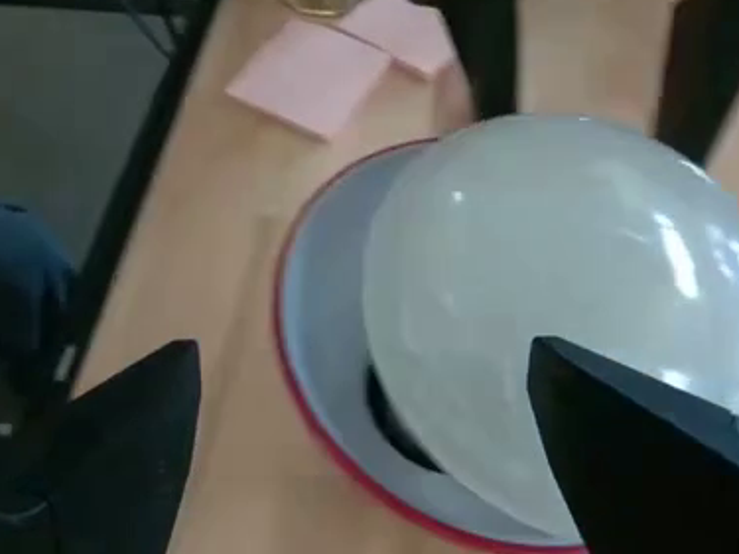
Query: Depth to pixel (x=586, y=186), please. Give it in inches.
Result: 5.4
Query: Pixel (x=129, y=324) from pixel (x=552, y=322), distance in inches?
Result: 9.8
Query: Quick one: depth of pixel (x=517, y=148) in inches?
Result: 5.6
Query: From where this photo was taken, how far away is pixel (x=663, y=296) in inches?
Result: 5.0
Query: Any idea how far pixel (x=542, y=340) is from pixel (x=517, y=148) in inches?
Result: 1.9
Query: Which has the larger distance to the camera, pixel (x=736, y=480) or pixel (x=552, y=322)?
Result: pixel (x=552, y=322)
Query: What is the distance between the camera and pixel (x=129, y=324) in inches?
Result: 12.4
